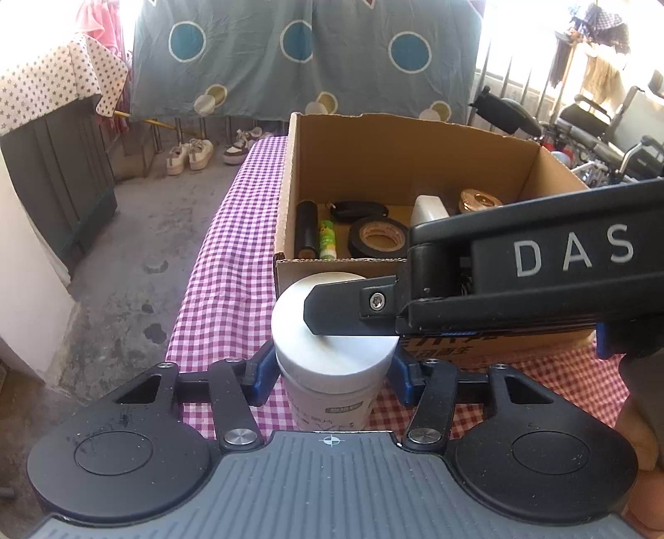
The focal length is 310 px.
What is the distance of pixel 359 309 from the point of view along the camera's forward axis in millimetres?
89

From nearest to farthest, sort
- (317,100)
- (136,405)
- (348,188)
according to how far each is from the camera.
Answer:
(136,405), (348,188), (317,100)

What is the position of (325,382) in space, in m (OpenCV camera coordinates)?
(-0.002, 0.037, 0.101)

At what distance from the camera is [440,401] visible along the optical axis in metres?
0.077

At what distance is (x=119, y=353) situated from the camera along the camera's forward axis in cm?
65.5

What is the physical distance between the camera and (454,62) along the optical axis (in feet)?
3.768

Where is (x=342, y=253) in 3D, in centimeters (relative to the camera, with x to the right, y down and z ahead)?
(0.9, -1.9, 29.0)

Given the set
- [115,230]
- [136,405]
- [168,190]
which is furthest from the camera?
[168,190]

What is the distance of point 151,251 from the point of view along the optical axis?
907 millimetres

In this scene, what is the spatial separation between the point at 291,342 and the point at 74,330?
0.939 m

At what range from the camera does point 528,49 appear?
105.9 cm

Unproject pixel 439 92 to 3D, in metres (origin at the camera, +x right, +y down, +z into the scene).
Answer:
(0.514, -0.877, 1.263)

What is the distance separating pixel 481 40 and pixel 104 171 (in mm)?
1752

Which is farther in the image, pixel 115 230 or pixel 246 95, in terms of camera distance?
pixel 246 95

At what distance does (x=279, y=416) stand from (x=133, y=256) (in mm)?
951

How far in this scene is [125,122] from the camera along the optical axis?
4.041 feet

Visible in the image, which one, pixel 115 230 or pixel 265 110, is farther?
pixel 265 110

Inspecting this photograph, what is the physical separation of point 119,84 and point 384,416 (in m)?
1.288

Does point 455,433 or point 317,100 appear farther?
point 317,100

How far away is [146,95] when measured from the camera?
3.757ft

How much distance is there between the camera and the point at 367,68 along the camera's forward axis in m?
1.190

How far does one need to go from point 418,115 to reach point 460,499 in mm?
1599

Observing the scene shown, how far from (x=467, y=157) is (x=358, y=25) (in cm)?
119.9
